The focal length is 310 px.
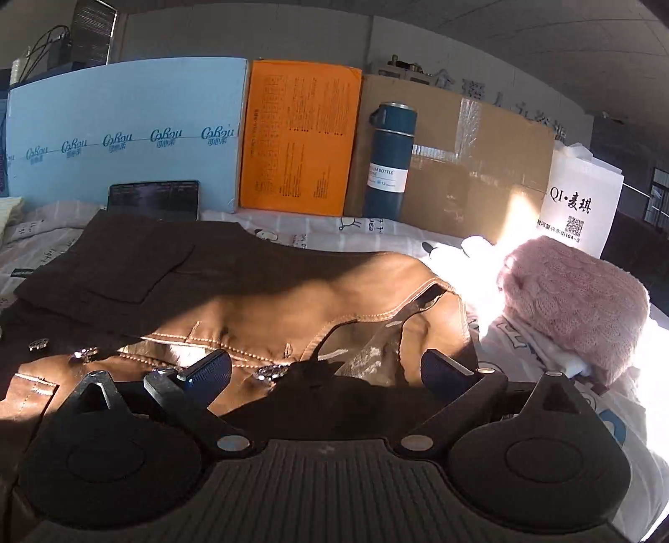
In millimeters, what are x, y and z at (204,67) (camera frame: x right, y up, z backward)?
(-196, 341, -390)

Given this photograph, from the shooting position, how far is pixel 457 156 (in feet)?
1.71

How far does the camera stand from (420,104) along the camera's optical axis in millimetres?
485

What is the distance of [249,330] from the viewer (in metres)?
0.23

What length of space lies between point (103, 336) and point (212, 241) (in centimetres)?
17.8

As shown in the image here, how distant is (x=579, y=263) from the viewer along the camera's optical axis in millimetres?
260

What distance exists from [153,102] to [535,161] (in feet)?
2.35

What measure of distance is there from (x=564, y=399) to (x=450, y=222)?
0.57 meters

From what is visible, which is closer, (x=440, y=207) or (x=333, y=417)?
(x=333, y=417)

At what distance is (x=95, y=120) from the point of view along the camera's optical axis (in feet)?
1.19

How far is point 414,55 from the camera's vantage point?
3.17 meters

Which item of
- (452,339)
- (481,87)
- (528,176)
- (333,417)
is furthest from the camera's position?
(481,87)

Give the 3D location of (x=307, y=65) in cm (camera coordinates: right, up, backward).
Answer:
(-3.3, 37.6, -45.9)

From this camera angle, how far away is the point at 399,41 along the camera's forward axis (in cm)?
306.5

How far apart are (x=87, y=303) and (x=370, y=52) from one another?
13.645ft

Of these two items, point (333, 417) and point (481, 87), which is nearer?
point (333, 417)

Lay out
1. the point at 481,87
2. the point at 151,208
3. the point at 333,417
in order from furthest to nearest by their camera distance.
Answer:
the point at 481,87
the point at 151,208
the point at 333,417

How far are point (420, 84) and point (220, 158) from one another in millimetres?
381

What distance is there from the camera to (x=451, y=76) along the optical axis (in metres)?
3.32

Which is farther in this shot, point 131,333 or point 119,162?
point 119,162

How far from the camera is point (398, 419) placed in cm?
17.4

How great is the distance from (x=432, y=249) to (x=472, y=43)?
4548 millimetres

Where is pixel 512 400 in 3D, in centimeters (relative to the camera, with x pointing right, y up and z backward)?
(5.7, -3.7, -7.7)
